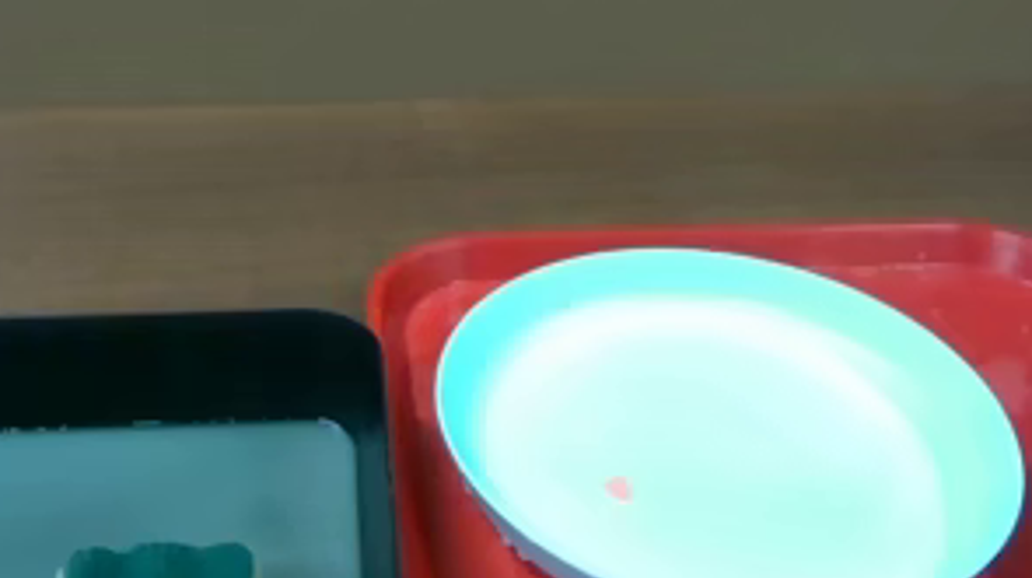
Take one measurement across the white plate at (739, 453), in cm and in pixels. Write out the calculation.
Real size ≈ 18.1 cm
Edge pixels: (449, 441), (1016, 441)
Size in the image = 1016 − 449 = 567 px
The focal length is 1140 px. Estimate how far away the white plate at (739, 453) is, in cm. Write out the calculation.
Distance from the camera = focal length × real size ÷ size in the image = 1140 × 18.1 ÷ 567 = 36.4 cm
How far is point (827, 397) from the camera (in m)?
0.41
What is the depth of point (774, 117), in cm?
63.6
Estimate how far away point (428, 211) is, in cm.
52.3
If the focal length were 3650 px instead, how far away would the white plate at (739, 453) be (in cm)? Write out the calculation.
Distance from the camera = focal length × real size ÷ size in the image = 3650 × 18.1 ÷ 567 = 116.5 cm
